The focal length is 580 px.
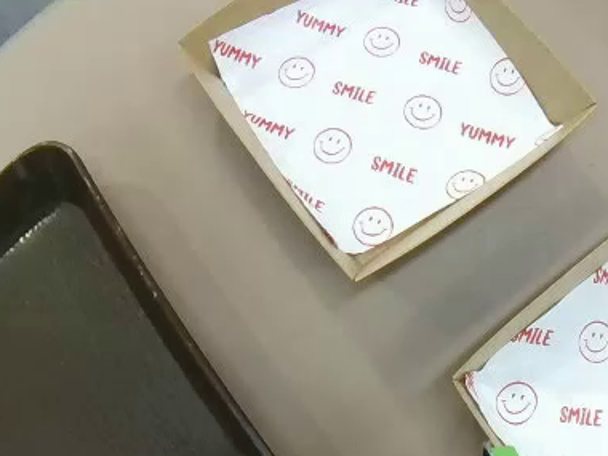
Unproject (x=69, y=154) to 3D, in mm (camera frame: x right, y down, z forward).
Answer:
(-109, -36, 256)

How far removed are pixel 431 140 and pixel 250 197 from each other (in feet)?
0.29

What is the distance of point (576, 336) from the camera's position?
22.6 cm

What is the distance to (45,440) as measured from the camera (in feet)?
0.80

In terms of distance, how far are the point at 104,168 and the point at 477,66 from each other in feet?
0.63

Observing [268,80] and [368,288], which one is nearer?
[368,288]

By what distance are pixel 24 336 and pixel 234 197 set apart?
0.409 feet

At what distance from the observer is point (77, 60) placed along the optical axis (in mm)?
308

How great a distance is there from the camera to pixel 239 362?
249 mm

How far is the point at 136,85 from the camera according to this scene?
29.6 cm

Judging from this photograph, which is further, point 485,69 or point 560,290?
point 485,69

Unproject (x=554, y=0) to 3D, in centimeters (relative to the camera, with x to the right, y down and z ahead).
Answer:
(13.2, -12.6, 27.8)

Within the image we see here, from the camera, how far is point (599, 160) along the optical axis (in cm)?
25.1

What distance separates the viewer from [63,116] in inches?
11.75

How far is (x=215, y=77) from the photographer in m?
0.28

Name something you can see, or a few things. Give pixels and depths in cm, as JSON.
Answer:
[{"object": "loose white paper sheet", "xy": [383, 100], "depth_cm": 27.0}]

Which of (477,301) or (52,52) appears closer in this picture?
(477,301)

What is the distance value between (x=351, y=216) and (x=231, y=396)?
0.09 m
